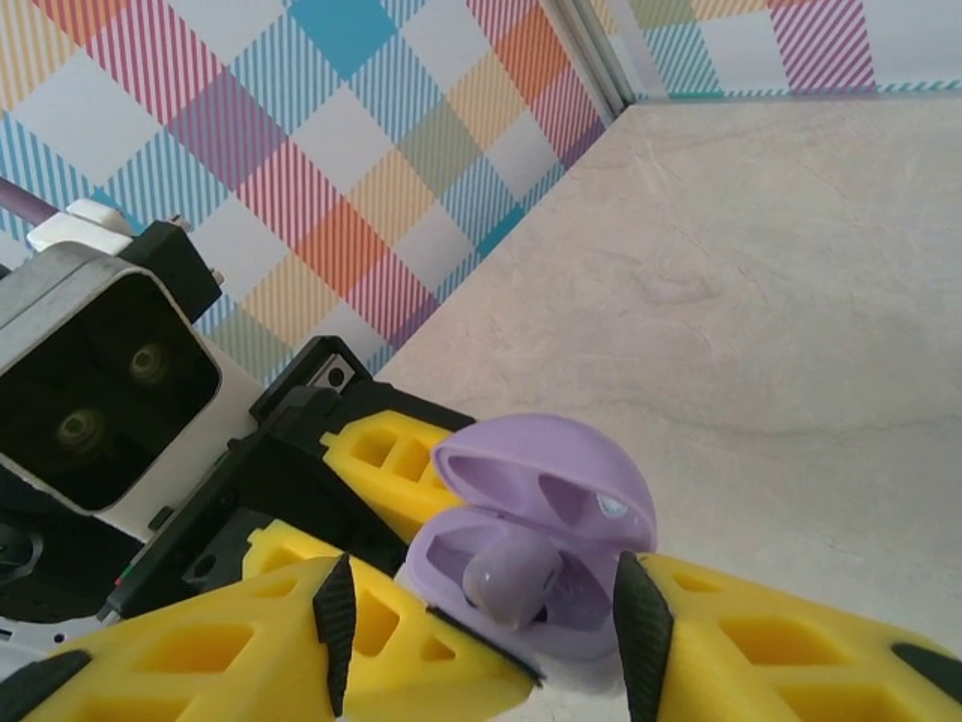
The purple earbud — how wide is it in reality? Answer in inches.
Answer:
0.5 inches wide.
Roughly how far is the purple earbud @ <508, 579> from the purple case @ <546, 474> in the actual scene? Answer in inches.
Answer:
I get 0.8 inches.
